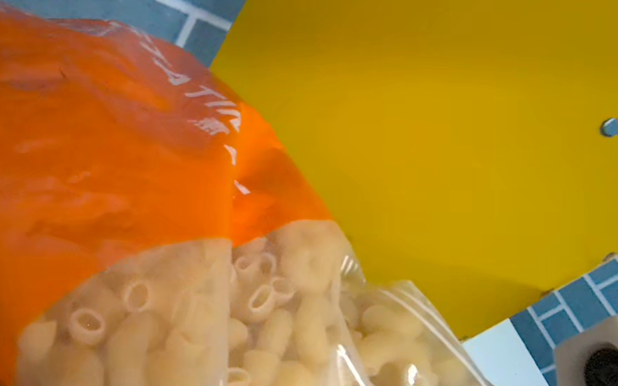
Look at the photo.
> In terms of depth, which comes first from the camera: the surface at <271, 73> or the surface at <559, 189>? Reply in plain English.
The surface at <559, 189> is in front.
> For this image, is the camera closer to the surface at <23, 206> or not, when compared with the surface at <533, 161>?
Yes.
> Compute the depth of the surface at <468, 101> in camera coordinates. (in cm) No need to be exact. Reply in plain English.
22 cm.
